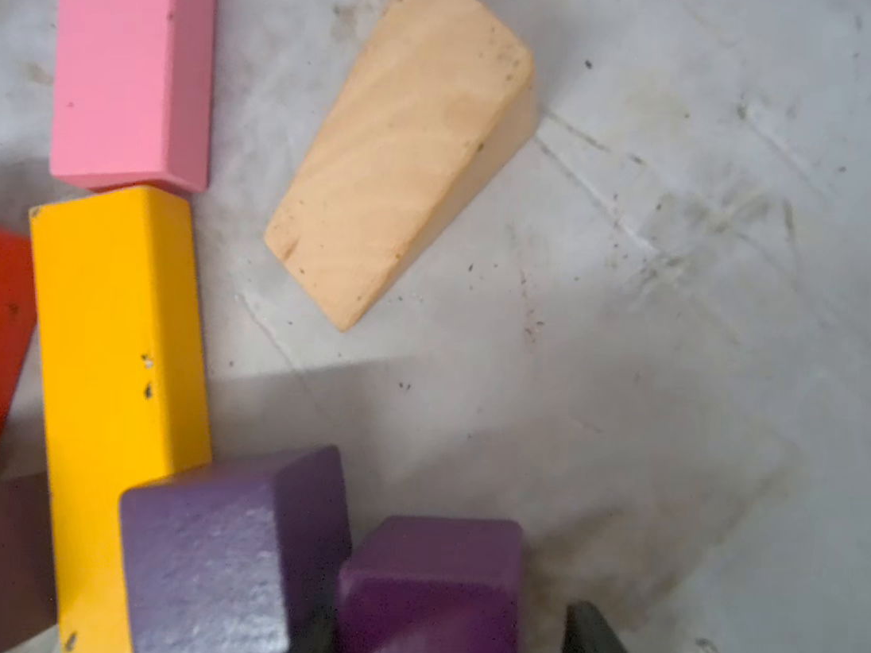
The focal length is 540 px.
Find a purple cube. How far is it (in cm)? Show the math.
Location: (431, 576)
Endpoints: (339, 646), (518, 648)
Size in the image = √((518 − 339)² + (648 − 646)²) = 179 px
True size ≈ 2.8 cm
Distance from the camera = focal length × true size ÷ size in the image = 540 × 2.8 ÷ 179 = 8.4 cm
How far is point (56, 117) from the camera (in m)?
0.116
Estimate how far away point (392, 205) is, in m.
0.105
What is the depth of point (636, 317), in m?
0.109
